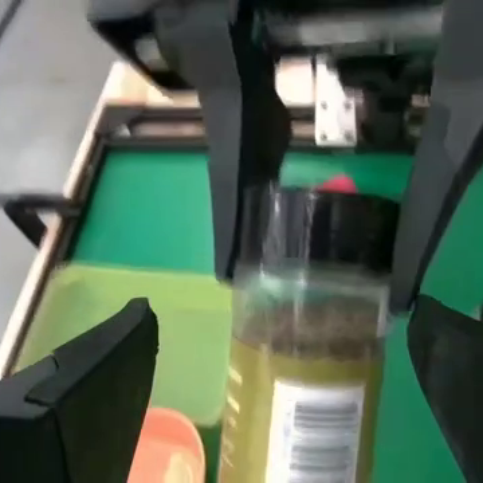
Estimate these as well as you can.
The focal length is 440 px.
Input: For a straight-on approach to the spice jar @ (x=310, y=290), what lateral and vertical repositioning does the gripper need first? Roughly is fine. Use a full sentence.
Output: You point straight at the spice jar @ (x=310, y=290) after moving 1 cm to the right and 1 cm up.
